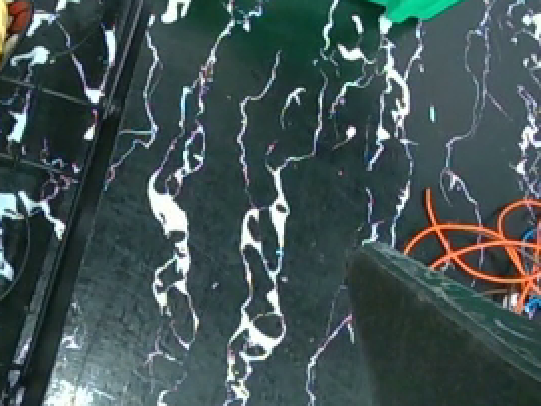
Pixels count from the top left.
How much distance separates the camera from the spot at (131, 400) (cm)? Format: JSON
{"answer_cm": 37}
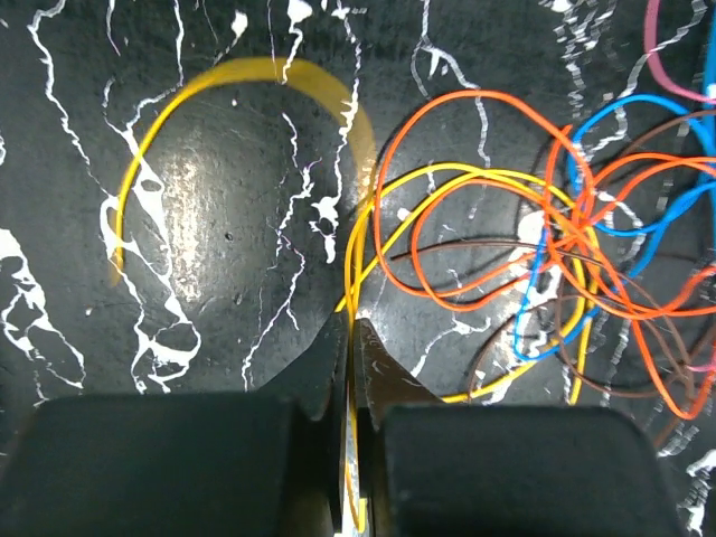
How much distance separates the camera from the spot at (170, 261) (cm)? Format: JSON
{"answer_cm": 17}
